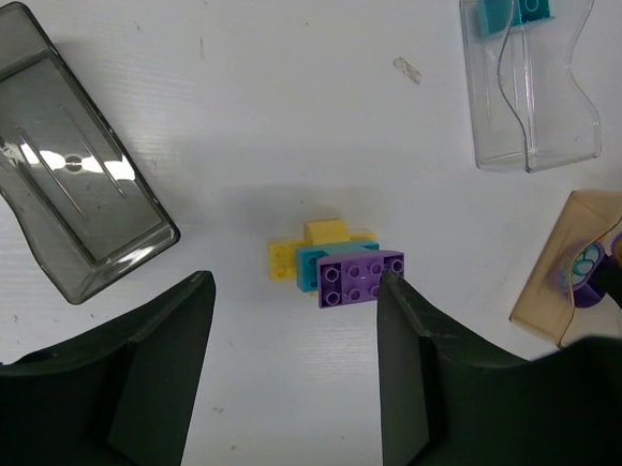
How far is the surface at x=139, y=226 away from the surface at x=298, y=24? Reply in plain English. Straight-line distance, the surface at x=139, y=226 to the surface at x=298, y=24: 0.202 m.
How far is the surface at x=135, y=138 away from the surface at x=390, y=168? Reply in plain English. Straight-line distance, the surface at x=135, y=138 to the surface at x=390, y=168: 0.212 m.
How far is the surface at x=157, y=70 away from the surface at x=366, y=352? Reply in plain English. Straight-line distance, the surface at x=157, y=70 to the surface at x=366, y=352: 0.299 m.
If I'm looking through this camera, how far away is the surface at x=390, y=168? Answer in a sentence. In camera coordinates, the surface at x=390, y=168 has a depth of 0.375 m.
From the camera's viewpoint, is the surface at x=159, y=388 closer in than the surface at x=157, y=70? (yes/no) Yes.
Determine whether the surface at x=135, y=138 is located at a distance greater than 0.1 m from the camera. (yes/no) Yes.
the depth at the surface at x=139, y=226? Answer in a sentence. By my estimate, the surface at x=139, y=226 is 0.318 m from the camera.
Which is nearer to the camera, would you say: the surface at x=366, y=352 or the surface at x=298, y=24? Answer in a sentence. Depth-wise, of the surface at x=366, y=352 and the surface at x=298, y=24, the nearer is the surface at x=298, y=24.
